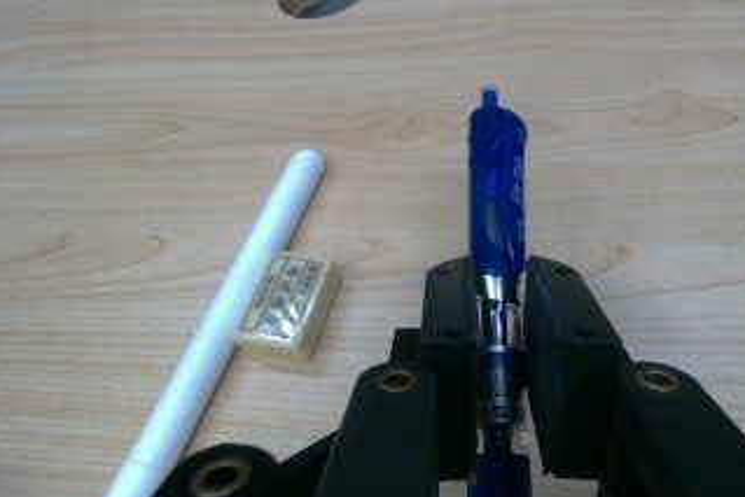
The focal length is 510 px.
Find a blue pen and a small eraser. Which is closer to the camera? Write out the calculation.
Blue pen: at (496, 192), depth: about 11.1 cm
Small eraser: at (286, 302), depth: about 15.6 cm
Compare the depths: 11.1 < 15.6
Answer: blue pen
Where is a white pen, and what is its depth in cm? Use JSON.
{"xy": [204, 344], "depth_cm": 15.3}
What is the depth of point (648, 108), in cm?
19.8
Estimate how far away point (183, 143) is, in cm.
21.8
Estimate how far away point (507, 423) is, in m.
0.09
